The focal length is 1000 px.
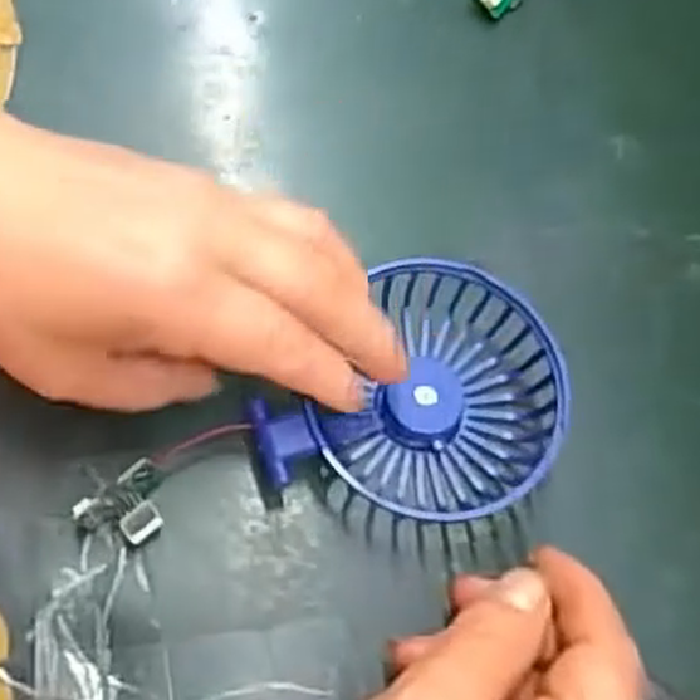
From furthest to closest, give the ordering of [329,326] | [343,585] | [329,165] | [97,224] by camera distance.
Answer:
[329,165]
[343,585]
[329,326]
[97,224]

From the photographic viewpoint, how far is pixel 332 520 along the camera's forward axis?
362mm

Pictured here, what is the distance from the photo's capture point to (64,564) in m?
0.34

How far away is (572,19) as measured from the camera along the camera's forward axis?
44.2cm

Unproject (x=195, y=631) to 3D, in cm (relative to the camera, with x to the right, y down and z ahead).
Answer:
(-5.2, 9.2, 34.2)

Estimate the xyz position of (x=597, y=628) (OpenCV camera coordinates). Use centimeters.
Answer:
(6.8, 7.6, 30.1)

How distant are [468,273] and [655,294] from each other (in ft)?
0.28

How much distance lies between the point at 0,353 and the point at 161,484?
83mm

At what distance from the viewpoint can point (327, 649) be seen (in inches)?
13.59

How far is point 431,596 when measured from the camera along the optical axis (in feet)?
1.17

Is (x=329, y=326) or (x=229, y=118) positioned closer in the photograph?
(x=329, y=326)

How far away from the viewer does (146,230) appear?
0.913 feet

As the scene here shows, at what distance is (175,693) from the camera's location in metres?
0.34

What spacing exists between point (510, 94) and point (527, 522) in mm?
176

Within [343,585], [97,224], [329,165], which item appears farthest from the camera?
[329,165]

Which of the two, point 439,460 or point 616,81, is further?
point 616,81

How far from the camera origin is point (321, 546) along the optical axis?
1.169 ft

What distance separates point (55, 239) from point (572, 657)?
0.605 feet

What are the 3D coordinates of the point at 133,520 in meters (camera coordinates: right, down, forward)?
(-0.073, 0.057, 0.339)

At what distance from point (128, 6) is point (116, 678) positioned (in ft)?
0.87

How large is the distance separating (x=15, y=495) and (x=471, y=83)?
248mm

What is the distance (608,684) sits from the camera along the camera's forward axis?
0.942 ft
